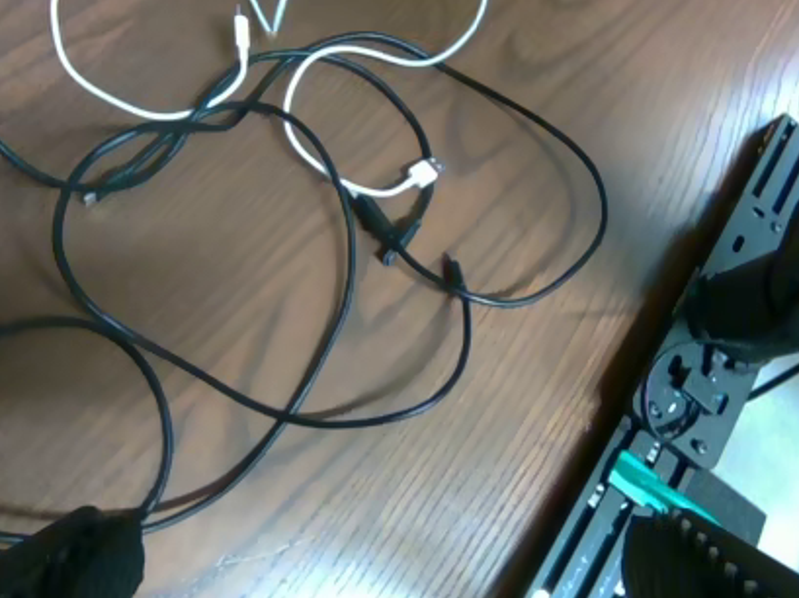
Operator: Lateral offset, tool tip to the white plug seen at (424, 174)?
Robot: That's 2.4 centimetres to the right.
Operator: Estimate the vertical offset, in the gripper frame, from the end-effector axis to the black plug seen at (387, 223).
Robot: The TCP, moving up or down in the gripper frame to center on the black plug seen at (387, 223), needs to go 4.8 centimetres down.
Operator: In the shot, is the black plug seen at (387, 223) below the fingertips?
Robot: No.
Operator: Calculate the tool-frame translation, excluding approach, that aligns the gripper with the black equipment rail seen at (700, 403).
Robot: In the gripper frame, pointing the fingers straight at the black equipment rail seen at (700, 403) calls for a shift of 19.4 centimetres to the right and 14.6 centimetres down.
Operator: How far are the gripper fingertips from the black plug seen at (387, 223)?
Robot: The black plug seen at (387, 223) is 31.7 centimetres away.
